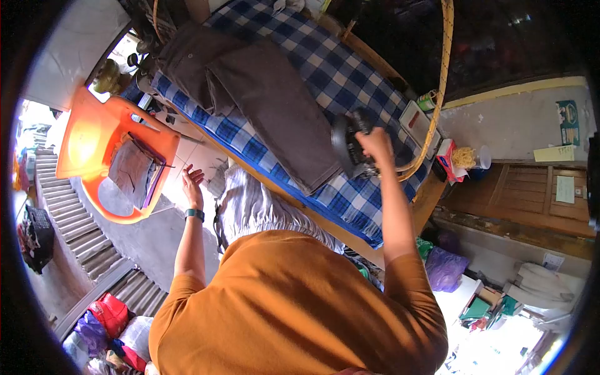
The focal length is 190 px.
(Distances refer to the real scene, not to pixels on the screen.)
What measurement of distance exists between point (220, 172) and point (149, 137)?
0.561 metres

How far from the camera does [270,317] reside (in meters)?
0.153

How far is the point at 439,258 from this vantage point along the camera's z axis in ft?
3.535

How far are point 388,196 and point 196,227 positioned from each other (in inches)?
18.31

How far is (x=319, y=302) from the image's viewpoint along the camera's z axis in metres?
0.179

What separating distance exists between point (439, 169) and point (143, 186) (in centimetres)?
126.2

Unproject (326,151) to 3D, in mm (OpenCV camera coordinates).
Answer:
(53, -86, 555)

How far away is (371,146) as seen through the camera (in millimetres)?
455

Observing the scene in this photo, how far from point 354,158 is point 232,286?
1.522 ft

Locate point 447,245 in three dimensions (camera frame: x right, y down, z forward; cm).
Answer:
(111.9, 51.8, 118.8)

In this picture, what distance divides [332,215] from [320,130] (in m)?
0.257

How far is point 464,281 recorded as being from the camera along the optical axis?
893 mm

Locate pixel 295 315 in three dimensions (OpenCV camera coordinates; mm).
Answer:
(-13, 131, 155)

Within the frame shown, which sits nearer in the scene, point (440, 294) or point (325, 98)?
point (325, 98)

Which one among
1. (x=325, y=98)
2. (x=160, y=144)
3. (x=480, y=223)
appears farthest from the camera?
(x=480, y=223)

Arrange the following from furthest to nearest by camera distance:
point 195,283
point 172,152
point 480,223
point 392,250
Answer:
point 480,223
point 172,152
point 392,250
point 195,283

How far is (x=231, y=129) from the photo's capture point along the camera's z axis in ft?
1.598

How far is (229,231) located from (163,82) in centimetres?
51.1

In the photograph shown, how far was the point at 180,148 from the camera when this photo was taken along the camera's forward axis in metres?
1.062

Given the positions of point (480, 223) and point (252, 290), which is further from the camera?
point (480, 223)

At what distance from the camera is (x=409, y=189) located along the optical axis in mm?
619

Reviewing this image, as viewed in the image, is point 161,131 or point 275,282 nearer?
point 275,282

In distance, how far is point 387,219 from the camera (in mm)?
389
